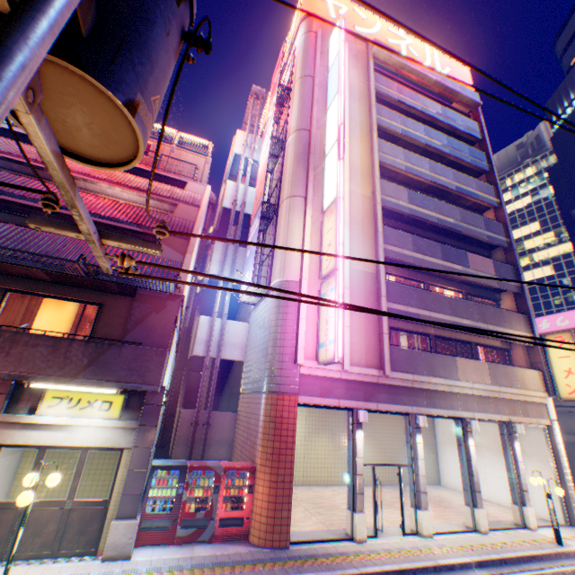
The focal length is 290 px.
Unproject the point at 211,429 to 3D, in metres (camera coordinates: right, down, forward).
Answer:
(-3.63, 6.77, 13.76)

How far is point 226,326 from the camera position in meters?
15.6

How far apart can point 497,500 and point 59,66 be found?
77.8 feet

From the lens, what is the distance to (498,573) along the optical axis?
29.3 feet

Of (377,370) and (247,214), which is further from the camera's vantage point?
(247,214)

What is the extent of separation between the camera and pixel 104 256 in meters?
2.70

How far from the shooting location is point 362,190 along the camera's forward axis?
51.3ft

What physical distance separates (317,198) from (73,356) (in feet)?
38.3

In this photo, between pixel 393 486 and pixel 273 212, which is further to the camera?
pixel 393 486

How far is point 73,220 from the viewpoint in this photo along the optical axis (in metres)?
11.8

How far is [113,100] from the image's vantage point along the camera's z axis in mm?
1603

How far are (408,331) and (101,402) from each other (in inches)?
540

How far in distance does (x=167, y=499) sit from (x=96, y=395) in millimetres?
4184

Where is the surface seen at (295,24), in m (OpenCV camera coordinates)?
(0.57, -19.77, 21.62)

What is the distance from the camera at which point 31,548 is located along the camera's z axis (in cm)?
729

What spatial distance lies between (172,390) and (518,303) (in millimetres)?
20624

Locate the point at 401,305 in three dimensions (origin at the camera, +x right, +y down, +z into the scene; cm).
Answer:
(541, 83, 1369)

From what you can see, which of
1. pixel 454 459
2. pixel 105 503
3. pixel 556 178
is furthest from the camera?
pixel 556 178

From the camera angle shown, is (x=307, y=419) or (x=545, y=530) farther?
(x=307, y=419)

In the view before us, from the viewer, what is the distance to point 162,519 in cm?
870

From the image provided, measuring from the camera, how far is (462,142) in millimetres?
22844

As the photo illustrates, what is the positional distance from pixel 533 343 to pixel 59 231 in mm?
5354

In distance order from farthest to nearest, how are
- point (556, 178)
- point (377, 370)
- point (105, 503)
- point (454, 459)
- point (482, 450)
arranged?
point (556, 178) > point (454, 459) > point (482, 450) > point (377, 370) > point (105, 503)
